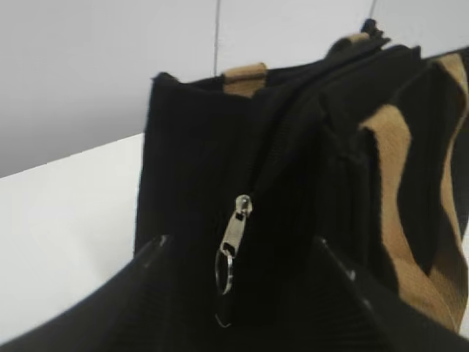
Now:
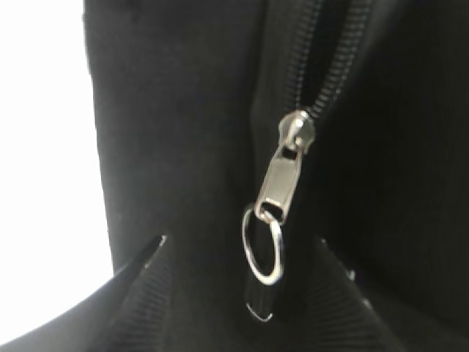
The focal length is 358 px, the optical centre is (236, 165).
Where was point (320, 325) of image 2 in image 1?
on the gripper
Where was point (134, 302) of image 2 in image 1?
on the gripper
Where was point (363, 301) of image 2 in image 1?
on the gripper
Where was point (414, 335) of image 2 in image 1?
on the gripper
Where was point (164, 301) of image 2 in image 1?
on the gripper
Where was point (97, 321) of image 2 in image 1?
on the gripper
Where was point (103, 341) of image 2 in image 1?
on the gripper
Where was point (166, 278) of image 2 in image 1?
on the gripper
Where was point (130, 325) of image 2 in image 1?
on the gripper
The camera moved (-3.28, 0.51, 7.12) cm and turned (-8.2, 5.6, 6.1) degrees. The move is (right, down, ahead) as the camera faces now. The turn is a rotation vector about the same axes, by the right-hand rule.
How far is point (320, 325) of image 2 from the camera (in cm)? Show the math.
In image 1: it moves with the camera, so can't triangulate
Estimated depth ≈ 10.3 cm
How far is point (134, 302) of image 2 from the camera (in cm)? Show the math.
In image 1: it moves with the camera, so can't triangulate
Estimated depth ≈ 8.0 cm
